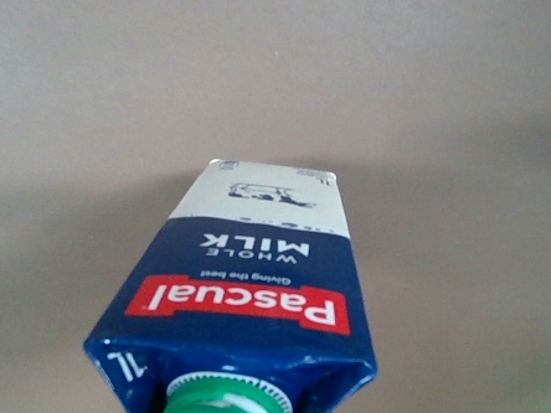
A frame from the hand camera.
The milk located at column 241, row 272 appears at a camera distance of 137 millimetres.
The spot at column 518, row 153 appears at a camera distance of 367 millimetres.
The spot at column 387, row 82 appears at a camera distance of 349 millimetres.
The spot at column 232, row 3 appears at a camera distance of 330 millimetres.
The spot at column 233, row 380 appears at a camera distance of 102 millimetres.
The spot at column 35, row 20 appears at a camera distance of 325 millimetres.
